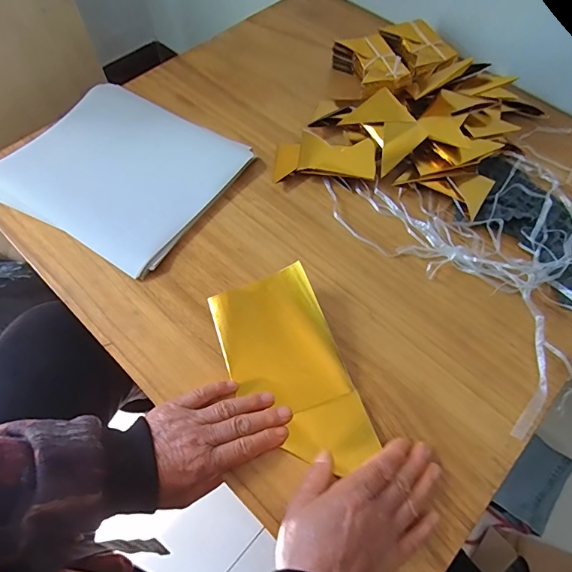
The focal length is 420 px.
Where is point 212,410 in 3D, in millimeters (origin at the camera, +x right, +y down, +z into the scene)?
(-66, 111, 372)

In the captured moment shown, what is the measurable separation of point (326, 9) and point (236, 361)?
61.1 centimetres

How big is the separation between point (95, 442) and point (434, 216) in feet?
1.368

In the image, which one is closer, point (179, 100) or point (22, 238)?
point (22, 238)

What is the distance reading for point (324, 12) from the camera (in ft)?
2.254

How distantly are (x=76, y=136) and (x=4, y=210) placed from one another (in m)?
0.128

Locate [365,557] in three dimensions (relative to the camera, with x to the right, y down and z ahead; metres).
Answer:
(0.058, 0.198, 0.304)

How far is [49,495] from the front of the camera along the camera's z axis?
29.2 centimetres

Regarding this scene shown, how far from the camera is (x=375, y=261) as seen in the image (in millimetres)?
470

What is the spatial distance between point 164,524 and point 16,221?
0.560 m

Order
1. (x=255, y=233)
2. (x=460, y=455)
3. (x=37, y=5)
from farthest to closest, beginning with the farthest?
(x=37, y=5) > (x=255, y=233) > (x=460, y=455)

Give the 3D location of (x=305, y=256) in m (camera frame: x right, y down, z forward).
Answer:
(0.022, -0.033, 0.470)

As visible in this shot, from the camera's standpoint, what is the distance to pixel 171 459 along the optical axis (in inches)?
13.46

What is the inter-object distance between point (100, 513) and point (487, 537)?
2.252 ft

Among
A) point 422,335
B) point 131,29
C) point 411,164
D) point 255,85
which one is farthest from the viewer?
point 131,29

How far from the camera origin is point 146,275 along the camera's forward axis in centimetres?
45.0

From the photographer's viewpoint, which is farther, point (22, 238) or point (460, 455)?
point (22, 238)

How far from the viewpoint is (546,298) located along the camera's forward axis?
0.448 metres

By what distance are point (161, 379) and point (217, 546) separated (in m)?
0.484

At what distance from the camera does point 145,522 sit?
730 millimetres

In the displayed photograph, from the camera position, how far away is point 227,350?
1.347 ft

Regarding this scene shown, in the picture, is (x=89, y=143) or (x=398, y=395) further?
(x=89, y=143)

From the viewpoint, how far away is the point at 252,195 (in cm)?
51.2
